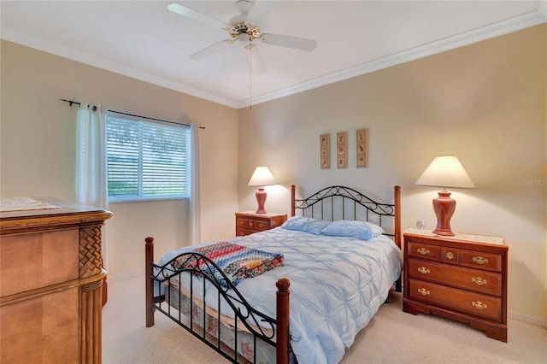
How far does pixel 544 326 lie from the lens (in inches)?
90.2

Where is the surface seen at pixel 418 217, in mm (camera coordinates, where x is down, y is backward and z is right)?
(400, -2943, 1635)

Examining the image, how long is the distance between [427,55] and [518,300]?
2593 mm

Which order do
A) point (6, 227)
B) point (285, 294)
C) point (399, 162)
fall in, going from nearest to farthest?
1. point (6, 227)
2. point (285, 294)
3. point (399, 162)

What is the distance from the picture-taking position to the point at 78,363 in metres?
0.64

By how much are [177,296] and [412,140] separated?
2894mm

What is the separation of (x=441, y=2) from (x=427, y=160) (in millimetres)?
1470

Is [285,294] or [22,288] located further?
[285,294]

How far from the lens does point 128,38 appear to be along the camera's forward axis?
267cm

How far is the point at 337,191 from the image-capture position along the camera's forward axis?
358 cm

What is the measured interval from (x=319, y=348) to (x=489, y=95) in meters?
2.79

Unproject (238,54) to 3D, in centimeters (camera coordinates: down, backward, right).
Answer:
(-147, -299, -41)

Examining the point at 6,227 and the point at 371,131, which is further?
the point at 371,131

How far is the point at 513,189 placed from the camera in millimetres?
2422

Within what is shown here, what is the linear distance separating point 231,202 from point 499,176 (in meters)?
3.72

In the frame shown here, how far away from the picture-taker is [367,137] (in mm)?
3305

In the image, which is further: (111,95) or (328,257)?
(111,95)

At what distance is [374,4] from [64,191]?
361 cm

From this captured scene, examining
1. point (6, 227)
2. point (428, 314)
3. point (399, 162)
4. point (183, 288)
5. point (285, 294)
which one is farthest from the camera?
point (399, 162)

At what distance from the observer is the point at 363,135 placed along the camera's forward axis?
10.9 feet

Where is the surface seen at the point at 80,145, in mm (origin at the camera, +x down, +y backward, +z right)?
(-416, -2986, -2206)

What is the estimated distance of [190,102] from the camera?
13.5 feet

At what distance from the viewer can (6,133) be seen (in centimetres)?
257
